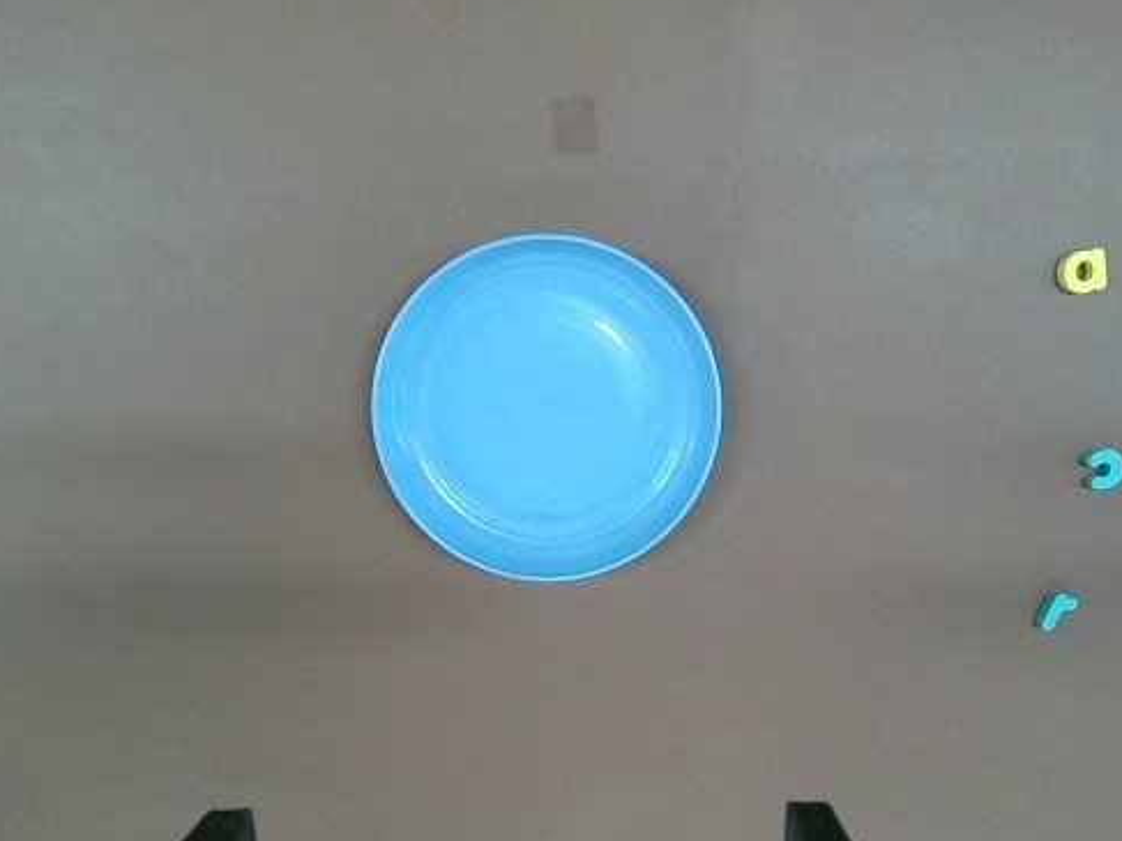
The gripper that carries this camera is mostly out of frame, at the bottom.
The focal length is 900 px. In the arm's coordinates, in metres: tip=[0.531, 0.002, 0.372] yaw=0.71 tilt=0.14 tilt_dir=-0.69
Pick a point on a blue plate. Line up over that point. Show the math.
Blue plate: at (547, 376)
Going straight down, the gripper lands at: (550, 455)
Gap right in the image ≈ -0.001 m
Gap up in the image ≈ 0.047 m
Image right, in the arm's axes = (cos(yaw), sin(yaw)) = (cos(0.71), sin(0.71)) = (0.758, 0.652)
Image up, in the arm's axes = (-sin(yaw), cos(yaw)) = (-0.652, 0.758)
Move = gap right × image right + gap up × image up = -0.001 × (0.758, 0.652) + 0.047 × (-0.652, 0.758) = (-0.031, 0.035) m
New position = tip + move = (0.531, 0.002) + (-0.031, 0.035) = (0.500, 0.037) m
Length of the move = √((-0.031)² + 0.035²) = 0.047 m
Lined up already (within 0.02 m)? 0.047 ≥ 0.02, so no
